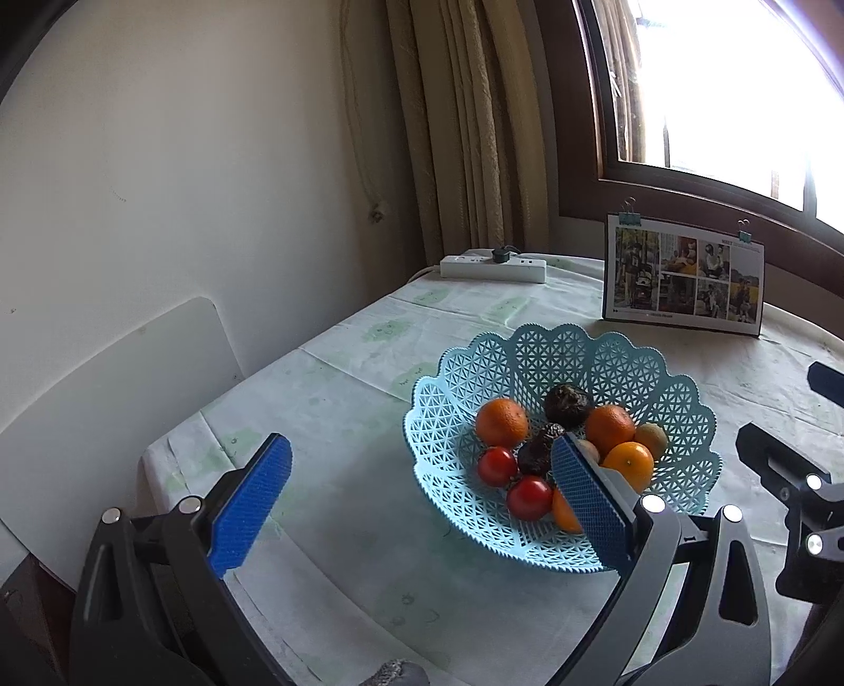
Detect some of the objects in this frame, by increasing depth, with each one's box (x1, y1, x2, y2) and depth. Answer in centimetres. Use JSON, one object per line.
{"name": "orange fruit", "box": [552, 488, 583, 534], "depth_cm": 15.1}
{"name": "orange fruit", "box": [602, 442, 654, 494], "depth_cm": 15.2}
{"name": "red tomato", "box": [506, 476, 553, 521], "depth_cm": 16.6}
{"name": "orange fruit", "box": [634, 423, 668, 462], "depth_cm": 17.2}
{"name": "orange fruit", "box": [585, 405, 636, 456], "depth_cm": 19.2}
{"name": "red tomato", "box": [477, 447, 518, 488], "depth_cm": 19.3}
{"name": "orange fruit", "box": [475, 398, 530, 449], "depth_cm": 21.2}
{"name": "light blue plastic basket", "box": [404, 324, 722, 573], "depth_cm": 21.6}
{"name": "binder clip", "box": [619, 197, 641, 226], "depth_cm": 33.6}
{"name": "white power strip", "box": [440, 255, 546, 283], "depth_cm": 51.3}
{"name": "beige curtain", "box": [386, 0, 548, 264], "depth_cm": 56.8}

